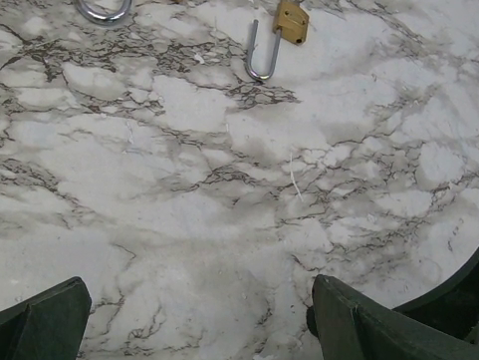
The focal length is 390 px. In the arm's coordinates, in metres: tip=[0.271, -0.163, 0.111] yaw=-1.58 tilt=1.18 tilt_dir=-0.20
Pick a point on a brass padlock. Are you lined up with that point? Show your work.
Brass padlock: pixel (291, 19)
Where the gripper would land if lowered straight down: (138, 306)
Error right in the image ≈ 0.113 m
Error up in the image ≈ 0.240 m
Image right, in the arm's axes = (cos(yaw), sin(yaw)) = (cos(-1.58), sin(-1.58)) = (-0.009, -1.000)
Image up, in the arm's axes = (-sin(yaw), cos(yaw)) = (1.000, -0.009)
Move = error right × image right + error up × image up = 0.113 × (-0.009, -1.000) + 0.240 × (1.000, -0.009) = (0.239, -0.115) m
New position = tip + move = (0.271, -0.163) + (0.239, -0.115) = (0.510, -0.278) m
Length of the move = √(0.239² + (-0.115)²) = 0.265 m
Lined up (within 0.02 m)? 0.265 ≥ 0.02, so no
